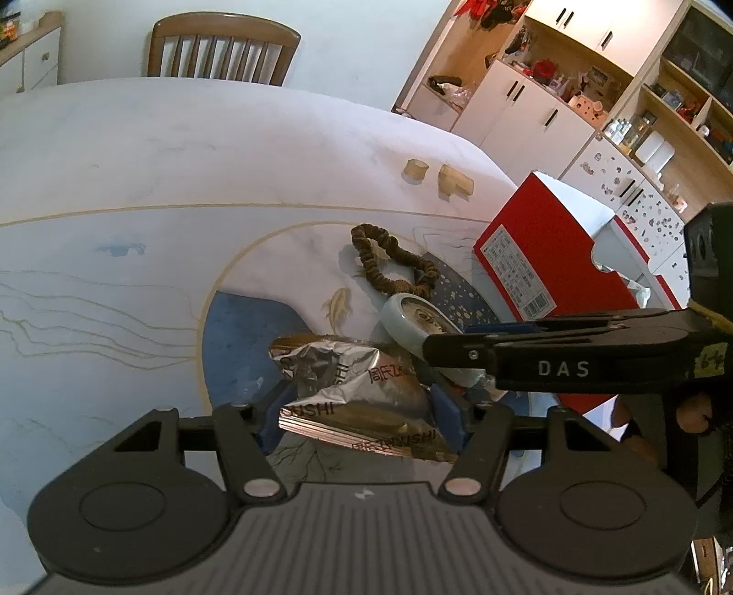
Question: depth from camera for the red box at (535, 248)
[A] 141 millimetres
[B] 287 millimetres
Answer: B

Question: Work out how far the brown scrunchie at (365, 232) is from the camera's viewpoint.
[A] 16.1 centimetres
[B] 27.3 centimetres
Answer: B

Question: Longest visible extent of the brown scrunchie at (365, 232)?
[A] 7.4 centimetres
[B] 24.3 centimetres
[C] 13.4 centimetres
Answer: A

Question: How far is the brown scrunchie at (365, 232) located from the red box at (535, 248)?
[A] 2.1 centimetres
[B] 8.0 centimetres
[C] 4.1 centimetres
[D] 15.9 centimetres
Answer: D

